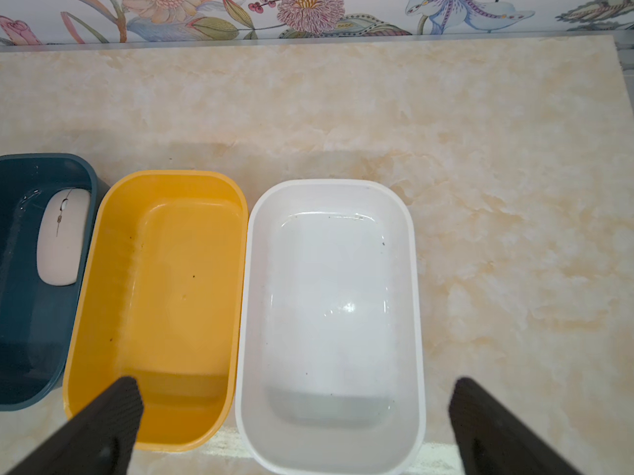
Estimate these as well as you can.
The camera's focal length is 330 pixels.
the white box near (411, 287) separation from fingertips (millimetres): 240
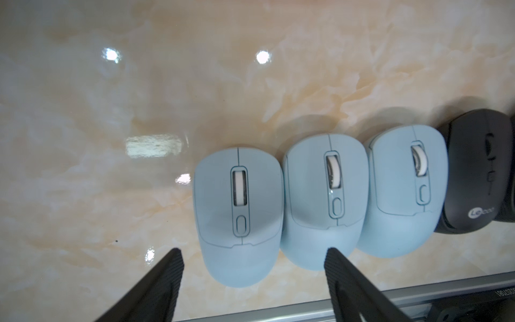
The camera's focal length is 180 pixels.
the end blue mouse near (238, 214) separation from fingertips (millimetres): 25
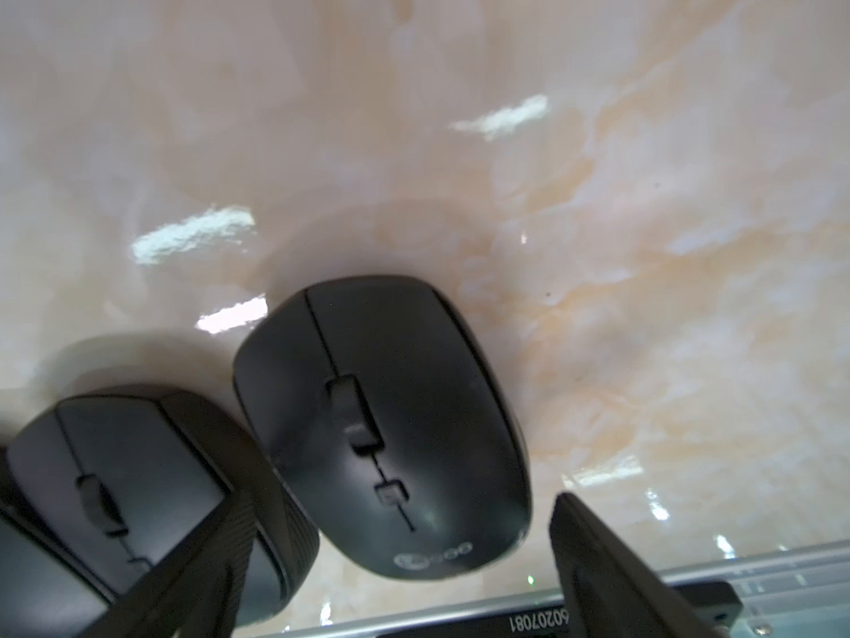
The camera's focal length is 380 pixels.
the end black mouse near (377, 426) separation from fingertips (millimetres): 35
